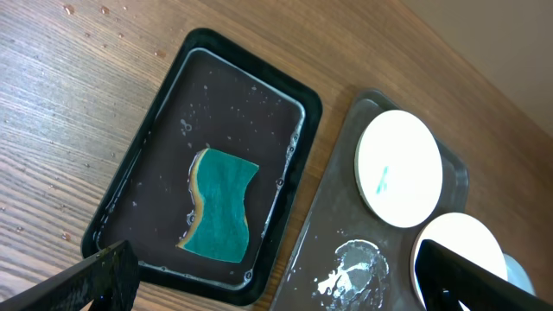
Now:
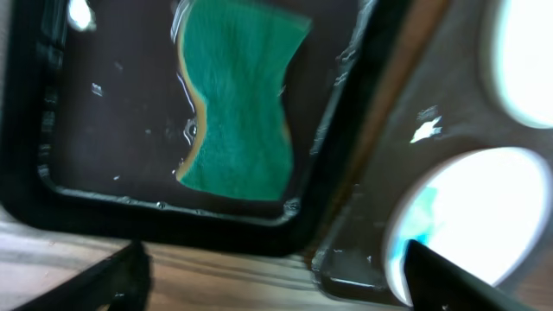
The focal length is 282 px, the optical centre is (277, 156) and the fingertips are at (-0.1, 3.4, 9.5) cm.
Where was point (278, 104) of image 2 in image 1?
[243, 204]
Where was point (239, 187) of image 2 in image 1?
[218, 252]
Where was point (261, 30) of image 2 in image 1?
[236, 166]
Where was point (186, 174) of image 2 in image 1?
[187, 241]
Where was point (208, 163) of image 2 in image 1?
[201, 235]
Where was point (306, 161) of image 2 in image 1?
[257, 244]
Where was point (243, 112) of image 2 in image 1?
[223, 207]
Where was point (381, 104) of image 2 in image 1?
[301, 209]
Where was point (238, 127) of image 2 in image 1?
[221, 215]
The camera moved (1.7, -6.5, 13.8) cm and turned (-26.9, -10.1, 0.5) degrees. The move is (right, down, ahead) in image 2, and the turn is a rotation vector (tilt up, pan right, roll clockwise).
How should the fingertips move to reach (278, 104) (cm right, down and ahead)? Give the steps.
Same point in image 1: (243, 204)
Lens distortion: small
With the camera's turn undone = (243, 204) rotated by (26.9, 10.1, -0.5) degrees = (293, 68)
Disparity in y = 68 - 104 = -36 px
Pixels from centre = 68 - 156 = -88 px
Depth = (focal length * move down - pixels from centre * move ahead) / disparity = (282 * (-6.5) - (-88) * 13.8) / (-36) = (-1833 - (-1214.4)) / (-36) = -618.6 / (-36) = 17.2 cm
Right of the camera = (x - centre x) * depth / focal length = (278 - 277) * 17.2 / 282 = 0.1 cm
Down from the camera = (y - centre y) * depth / focal length = (104 - 156) * 17.2 / 282 = -3.2 cm
From the fingertips = (right, down, depth) - fingertips = (0.1, -3.2, 17.2) - (-0.1, 3.4, 9.5) = (0.2, -6.6, 7.7) cm
Would the fingertips close on that exact spot? no
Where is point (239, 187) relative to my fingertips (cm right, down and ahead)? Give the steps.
Same point in image 1: (218, 252)
Lens distortion: small
With the camera's turn undone = (218, 252) rotated by (26.9, 10.1, -0.5) degrees = (271, 115)
Disparity in y = 115 - 187 = -72 px
Pixels from centre = 115 - 156 = -41 px
Depth = (focal length * move down - pixels from centre * move ahead) / disparity = (282 * (-6.5) - (-41) * 13.8) / (-72) = (-1833 - (-565.8)) / (-72) = -1267.2 / (-72) = 17.6 cm
Right of the camera = (x - centre x) * depth / focal length = (239 - 277) * 17.6 / 282 = -2.4 cm
Down from the camera = (y - centre y) * depth / focal length = (187 - 156) * 17.6 / 282 = 1.9 cm
From the fingertips = (right, down, depth) - fingertips = (-2.4, 1.9, 17.6) - (-0.1, 3.4, 9.5) = (-2.3, -1.5, 8.1) cm
Would the fingertips close on that exact spot? no
